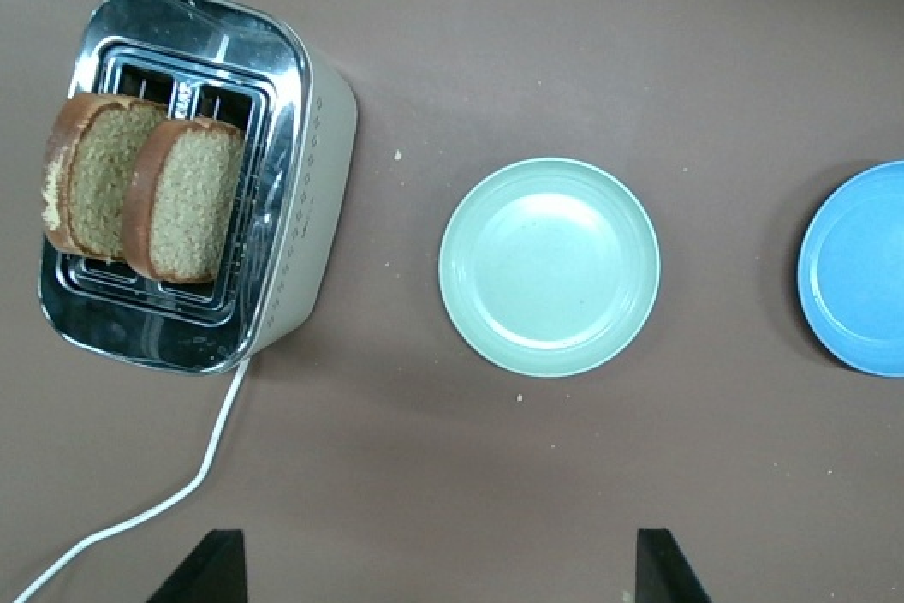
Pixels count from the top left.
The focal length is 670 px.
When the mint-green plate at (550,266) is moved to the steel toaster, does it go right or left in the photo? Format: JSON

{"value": "left"}

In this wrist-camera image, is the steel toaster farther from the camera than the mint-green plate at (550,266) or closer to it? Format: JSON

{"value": "closer"}

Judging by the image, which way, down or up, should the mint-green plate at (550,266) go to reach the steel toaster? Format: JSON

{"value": "up"}

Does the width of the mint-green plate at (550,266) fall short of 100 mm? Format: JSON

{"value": false}

